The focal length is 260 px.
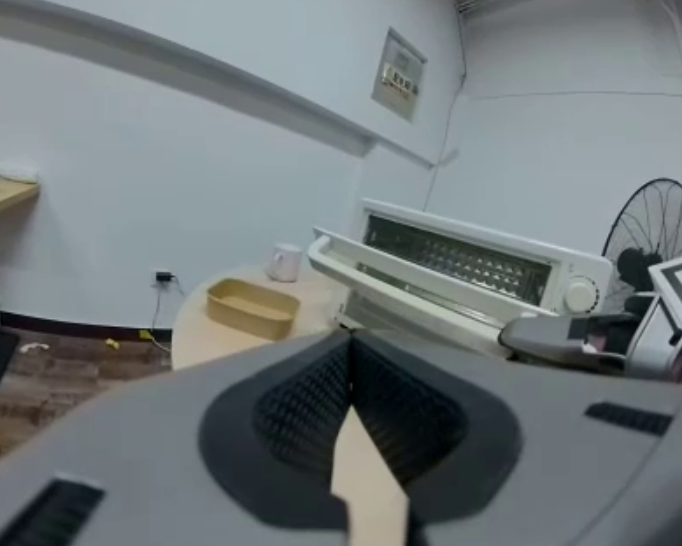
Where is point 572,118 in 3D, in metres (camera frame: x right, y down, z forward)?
(1.535, -0.912, 1.177)

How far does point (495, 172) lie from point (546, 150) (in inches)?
15.26

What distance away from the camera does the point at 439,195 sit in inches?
75.99

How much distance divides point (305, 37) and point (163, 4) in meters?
0.701

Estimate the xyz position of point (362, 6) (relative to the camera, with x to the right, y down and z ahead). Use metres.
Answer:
(0.122, -1.556, 1.052)

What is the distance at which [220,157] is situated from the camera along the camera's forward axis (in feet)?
3.759

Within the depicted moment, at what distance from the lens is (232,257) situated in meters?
1.385

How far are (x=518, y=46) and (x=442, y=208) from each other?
1471 millimetres

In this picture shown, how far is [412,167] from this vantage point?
1824 mm

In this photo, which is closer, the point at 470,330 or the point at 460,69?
the point at 470,330

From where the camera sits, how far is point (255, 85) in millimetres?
1074

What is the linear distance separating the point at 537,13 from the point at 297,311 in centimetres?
263.9

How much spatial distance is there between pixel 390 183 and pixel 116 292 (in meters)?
1.756

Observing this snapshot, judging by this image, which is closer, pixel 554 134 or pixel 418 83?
pixel 554 134

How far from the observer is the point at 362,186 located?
1643 mm

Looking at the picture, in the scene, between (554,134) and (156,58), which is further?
(554,134)

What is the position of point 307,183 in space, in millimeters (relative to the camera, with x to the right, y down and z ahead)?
(-201, -521, 1483)

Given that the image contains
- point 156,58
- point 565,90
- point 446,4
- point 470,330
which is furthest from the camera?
point 446,4

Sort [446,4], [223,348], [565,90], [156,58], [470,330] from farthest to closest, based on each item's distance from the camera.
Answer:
[446,4] → [565,90] → [156,58] → [223,348] → [470,330]

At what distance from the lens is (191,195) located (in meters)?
1.145

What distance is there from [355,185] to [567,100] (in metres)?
1.606

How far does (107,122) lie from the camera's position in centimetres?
79.0

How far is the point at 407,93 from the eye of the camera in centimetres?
152.3
